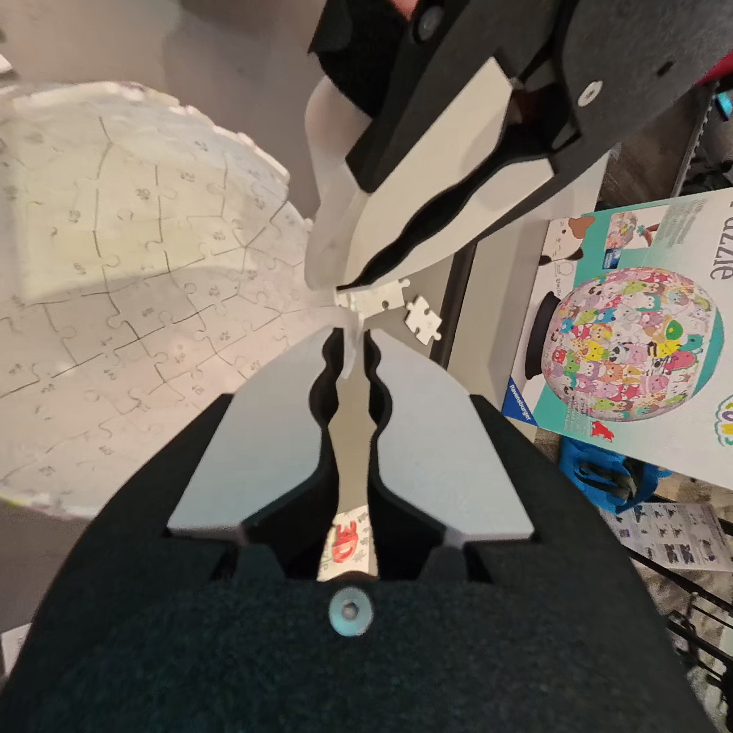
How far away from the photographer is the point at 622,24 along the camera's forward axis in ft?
0.264

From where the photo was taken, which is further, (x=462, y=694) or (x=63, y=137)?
(x=63, y=137)

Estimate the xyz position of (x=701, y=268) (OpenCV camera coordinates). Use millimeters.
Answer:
(226, -66, 252)

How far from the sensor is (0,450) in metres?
0.102

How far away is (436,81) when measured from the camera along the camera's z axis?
79mm

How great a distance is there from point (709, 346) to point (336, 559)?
0.294m

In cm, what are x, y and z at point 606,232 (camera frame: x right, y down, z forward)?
(19.8, -11.1, 30.4)

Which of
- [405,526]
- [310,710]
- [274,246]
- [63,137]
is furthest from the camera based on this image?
[274,246]

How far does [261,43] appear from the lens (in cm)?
18.6

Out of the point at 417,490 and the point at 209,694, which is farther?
the point at 417,490

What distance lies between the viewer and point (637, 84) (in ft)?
0.328

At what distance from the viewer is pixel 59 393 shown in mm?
136

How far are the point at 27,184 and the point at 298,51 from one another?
0.524 feet

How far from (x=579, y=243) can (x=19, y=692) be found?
38.8 centimetres

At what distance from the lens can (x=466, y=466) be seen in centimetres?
7.6

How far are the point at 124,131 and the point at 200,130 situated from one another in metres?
0.022

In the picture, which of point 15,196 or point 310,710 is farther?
point 15,196

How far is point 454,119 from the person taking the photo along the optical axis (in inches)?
3.54

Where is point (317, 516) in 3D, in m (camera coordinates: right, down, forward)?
(-0.010, 0.030, 0.071)

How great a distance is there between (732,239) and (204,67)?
33.0cm

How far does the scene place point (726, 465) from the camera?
227 mm

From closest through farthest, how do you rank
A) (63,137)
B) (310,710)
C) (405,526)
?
1. (310,710)
2. (405,526)
3. (63,137)

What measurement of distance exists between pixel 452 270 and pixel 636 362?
0.151 metres
